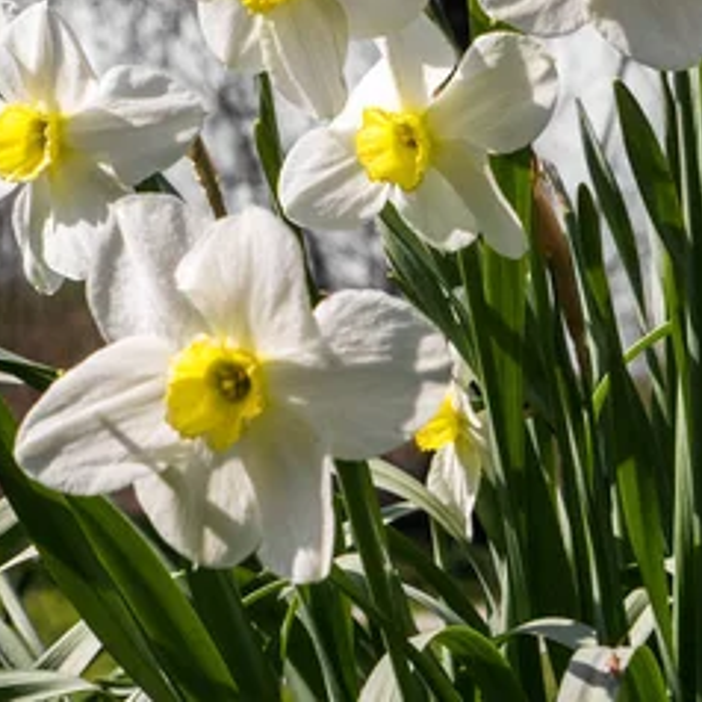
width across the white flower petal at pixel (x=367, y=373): 0.030 m
